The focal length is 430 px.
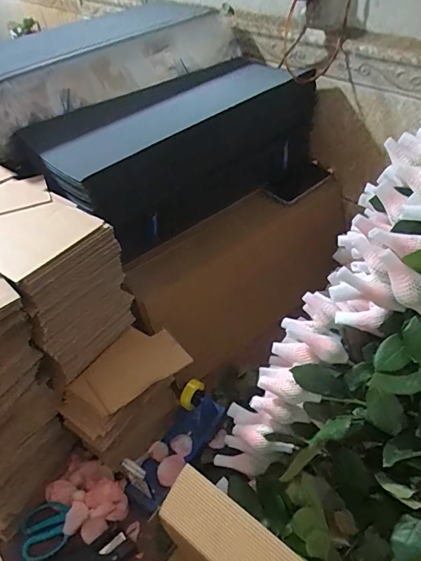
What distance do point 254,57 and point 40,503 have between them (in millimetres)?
1012

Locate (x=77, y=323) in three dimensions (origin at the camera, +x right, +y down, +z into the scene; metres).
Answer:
(-0.193, 0.063, 0.616)

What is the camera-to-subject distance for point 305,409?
0.581 m

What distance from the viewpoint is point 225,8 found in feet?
3.328

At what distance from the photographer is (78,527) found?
0.655 metres

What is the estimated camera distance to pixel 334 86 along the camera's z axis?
0.874 meters

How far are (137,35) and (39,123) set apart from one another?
0.272 metres

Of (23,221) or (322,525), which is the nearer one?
(322,525)

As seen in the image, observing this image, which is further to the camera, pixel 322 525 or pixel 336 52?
pixel 336 52

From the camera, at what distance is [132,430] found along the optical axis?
25.58 inches

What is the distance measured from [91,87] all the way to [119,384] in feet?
1.824

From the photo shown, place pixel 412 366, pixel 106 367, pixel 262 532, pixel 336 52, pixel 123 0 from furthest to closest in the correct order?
pixel 123 0 > pixel 336 52 > pixel 106 367 > pixel 412 366 > pixel 262 532

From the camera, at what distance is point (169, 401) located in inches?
27.86

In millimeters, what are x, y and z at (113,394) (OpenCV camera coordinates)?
(-138, 163, 608)

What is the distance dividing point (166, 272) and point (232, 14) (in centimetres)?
64.9

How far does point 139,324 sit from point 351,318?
35.8cm

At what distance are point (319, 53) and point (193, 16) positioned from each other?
0.288m

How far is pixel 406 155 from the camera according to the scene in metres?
0.506

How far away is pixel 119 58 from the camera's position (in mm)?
846

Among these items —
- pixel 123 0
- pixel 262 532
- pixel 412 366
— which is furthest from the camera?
pixel 123 0

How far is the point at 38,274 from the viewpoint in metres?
0.542

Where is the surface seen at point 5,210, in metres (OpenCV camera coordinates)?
(-0.312, -0.106, 0.648)

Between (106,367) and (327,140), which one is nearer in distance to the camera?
(106,367)
